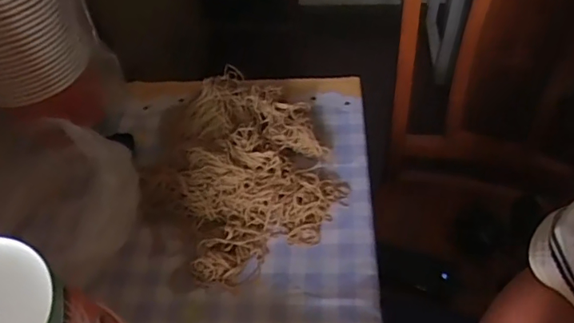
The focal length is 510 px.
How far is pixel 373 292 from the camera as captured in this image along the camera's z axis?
636mm

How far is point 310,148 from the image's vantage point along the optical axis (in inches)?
30.05

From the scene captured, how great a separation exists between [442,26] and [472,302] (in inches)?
83.16

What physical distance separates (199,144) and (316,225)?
20.1 centimetres

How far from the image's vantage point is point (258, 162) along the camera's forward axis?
713mm

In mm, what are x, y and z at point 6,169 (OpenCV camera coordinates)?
(-406, 11, 745)

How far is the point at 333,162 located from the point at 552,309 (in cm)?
42.6

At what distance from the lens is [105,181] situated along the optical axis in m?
0.63

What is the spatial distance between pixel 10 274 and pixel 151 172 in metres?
0.37

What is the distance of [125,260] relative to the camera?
67.4 cm

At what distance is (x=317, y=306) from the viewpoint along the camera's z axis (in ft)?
2.03

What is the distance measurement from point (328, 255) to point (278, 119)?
0.735ft

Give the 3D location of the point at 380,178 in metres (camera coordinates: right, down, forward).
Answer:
(0.216, 0.039, 1.180)

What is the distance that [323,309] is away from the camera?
0.62 metres

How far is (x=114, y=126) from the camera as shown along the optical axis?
807 millimetres

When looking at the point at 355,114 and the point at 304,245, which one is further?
the point at 355,114

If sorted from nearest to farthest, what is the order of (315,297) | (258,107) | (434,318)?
(315,297) < (258,107) < (434,318)

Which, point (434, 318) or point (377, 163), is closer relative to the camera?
point (434, 318)

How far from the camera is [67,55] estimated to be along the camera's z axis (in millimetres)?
666

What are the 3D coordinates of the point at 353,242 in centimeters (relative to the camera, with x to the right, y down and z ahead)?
(8.8, 10.7, 67.8)

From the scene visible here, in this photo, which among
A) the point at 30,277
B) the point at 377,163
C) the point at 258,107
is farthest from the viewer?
the point at 377,163

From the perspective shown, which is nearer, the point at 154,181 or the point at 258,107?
the point at 154,181

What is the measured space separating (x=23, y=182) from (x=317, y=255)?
1.473 ft
